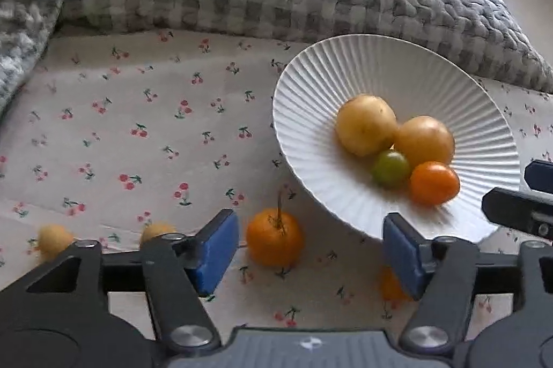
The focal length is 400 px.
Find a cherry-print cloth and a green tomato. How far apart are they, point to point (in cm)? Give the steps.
Cherry-print cloth: at (124, 132), depth ≈ 29.4 cm
Green tomato: at (392, 169), depth ≈ 29.2 cm
Gap in the image plane ≈ 21.0 cm
Depth gap = 29.4 − 29.2 = 0.2 cm
Total distance = √(gap in the image plane² + depth gap²) = √(21.0² + 0.2²) = 21.0 cm
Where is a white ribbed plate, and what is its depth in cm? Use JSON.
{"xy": [419, 82], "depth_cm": 36.9}
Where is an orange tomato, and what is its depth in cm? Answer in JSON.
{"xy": [434, 183], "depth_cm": 27.7}
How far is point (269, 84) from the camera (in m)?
0.360
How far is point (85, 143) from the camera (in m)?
0.278
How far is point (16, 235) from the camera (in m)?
0.218
